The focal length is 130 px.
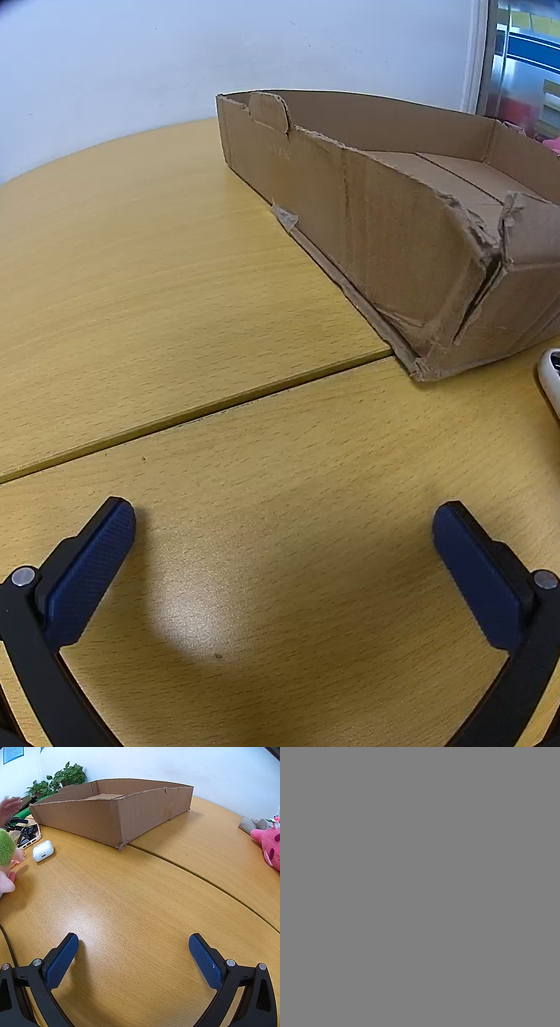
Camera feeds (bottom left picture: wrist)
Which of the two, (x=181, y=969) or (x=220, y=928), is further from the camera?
(x=220, y=928)

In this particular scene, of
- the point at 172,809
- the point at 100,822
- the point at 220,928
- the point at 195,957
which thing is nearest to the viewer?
the point at 195,957

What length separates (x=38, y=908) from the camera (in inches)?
4.98

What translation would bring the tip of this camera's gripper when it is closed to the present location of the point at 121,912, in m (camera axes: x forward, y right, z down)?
(0.001, -0.014, -0.020)

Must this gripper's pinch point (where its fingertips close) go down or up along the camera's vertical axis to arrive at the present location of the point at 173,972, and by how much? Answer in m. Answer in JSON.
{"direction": "down", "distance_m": 0.025}

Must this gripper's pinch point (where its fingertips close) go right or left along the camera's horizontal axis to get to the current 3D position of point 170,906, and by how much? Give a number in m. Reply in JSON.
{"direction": "right", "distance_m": 0.035}

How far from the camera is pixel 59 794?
369mm

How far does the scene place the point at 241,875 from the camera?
0.531ft

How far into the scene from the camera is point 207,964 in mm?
72

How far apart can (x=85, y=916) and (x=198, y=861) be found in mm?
163

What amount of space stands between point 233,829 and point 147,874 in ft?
1.137

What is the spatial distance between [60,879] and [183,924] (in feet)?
0.530

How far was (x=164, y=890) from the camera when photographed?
0.144 meters

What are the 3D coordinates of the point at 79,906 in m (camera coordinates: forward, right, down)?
(0.131, -0.066, 0.020)

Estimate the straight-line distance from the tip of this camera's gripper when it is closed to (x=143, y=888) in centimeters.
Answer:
4.8

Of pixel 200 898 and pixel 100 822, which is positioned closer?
pixel 200 898

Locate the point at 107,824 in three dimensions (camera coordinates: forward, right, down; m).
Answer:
(0.170, -0.045, -0.089)

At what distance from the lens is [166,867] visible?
16.8cm

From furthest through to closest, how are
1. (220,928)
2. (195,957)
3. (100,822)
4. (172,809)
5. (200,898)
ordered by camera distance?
(172,809), (100,822), (200,898), (220,928), (195,957)

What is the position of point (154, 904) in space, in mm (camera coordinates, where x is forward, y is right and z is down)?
(133, 14, 18)

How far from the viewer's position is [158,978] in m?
0.088

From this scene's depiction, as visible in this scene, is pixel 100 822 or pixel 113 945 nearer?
pixel 113 945

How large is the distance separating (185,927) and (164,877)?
6.6 centimetres

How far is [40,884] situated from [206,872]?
0.233 metres

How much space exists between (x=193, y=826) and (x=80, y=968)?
32.1cm

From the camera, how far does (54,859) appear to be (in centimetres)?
18.6

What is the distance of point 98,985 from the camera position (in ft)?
0.274
